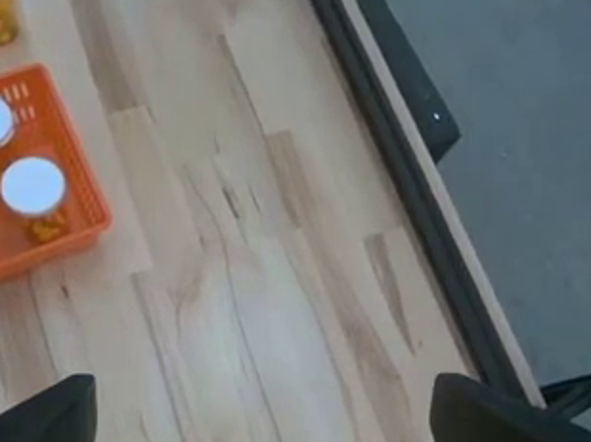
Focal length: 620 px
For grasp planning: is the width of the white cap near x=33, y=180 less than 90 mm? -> yes
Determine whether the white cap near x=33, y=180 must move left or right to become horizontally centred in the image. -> right
